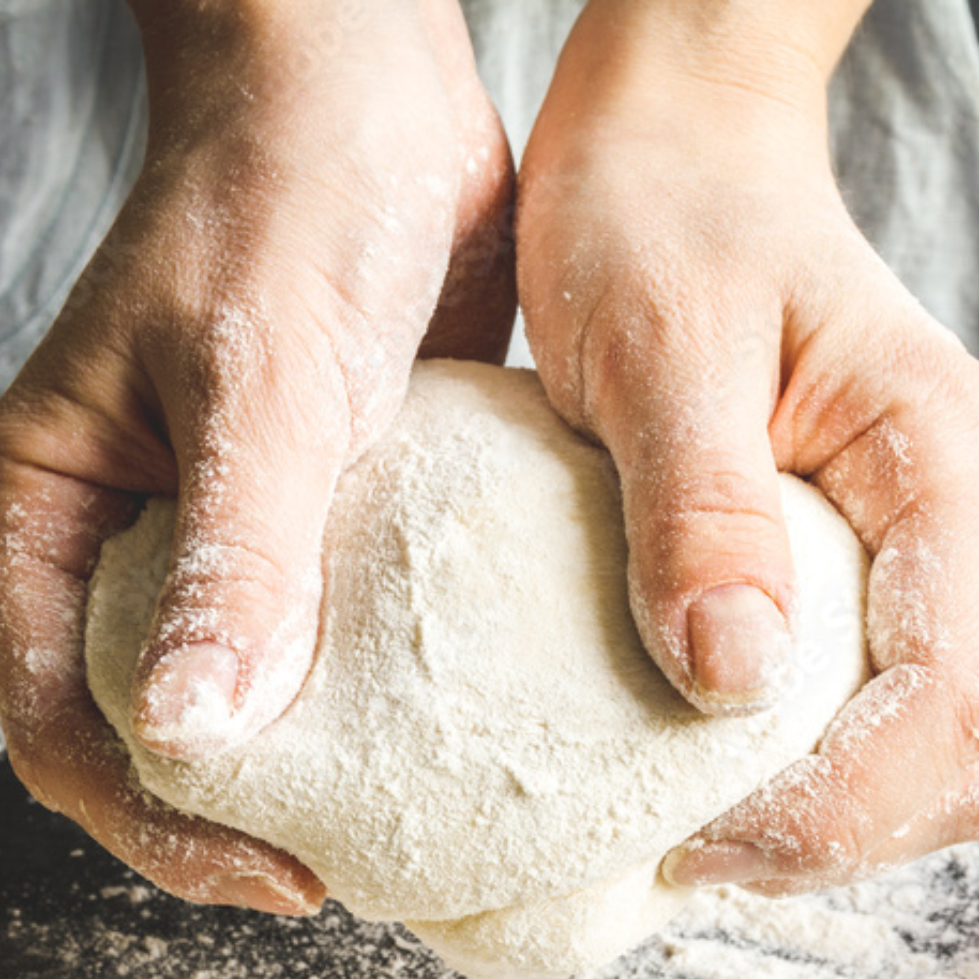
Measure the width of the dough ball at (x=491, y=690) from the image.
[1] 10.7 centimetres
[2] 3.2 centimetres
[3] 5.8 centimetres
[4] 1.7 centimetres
1
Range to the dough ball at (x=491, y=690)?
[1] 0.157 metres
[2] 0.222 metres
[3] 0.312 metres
3
